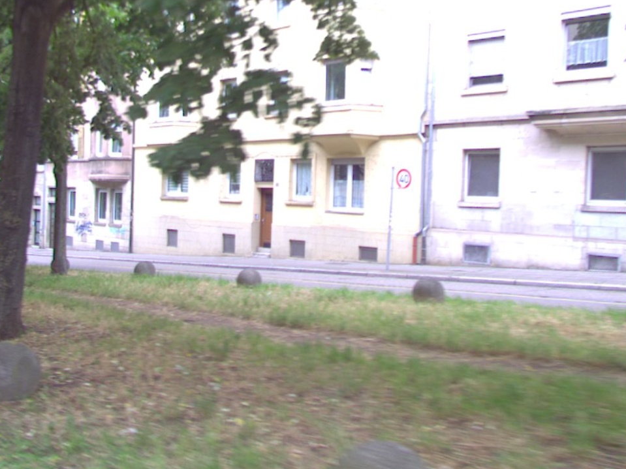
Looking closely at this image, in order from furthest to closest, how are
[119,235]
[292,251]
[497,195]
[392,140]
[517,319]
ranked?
[119,235] > [292,251] > [392,140] > [497,195] > [517,319]

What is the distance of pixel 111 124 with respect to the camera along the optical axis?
9519 millimetres

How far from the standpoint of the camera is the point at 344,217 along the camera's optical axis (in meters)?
22.6

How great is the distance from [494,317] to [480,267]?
1139 centimetres

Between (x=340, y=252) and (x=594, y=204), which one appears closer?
(x=594, y=204)

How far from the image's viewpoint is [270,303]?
10854 millimetres

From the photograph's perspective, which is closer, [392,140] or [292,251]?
[392,140]

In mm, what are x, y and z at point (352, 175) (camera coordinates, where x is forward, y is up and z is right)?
(22696, 2002, 1347)

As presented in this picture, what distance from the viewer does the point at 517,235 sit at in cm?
1855

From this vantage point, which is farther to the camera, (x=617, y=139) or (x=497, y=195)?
(x=497, y=195)

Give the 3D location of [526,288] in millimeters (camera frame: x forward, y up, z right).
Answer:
(15829, -1251, 5114)

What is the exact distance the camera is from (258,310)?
9.10 meters

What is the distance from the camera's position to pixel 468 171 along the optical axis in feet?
64.9

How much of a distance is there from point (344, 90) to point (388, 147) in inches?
89.9

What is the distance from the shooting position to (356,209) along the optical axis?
22.6 metres

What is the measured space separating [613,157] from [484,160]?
3598 mm

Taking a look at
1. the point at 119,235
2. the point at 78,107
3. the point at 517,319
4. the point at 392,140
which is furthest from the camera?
the point at 119,235

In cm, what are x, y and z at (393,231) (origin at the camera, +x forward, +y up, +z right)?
(2127, 12, 260)

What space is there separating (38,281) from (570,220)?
13716 mm

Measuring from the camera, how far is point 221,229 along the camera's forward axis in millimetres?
26745

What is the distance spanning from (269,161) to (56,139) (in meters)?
11.0

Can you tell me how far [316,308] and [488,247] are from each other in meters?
11.0

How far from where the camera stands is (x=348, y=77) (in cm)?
2132
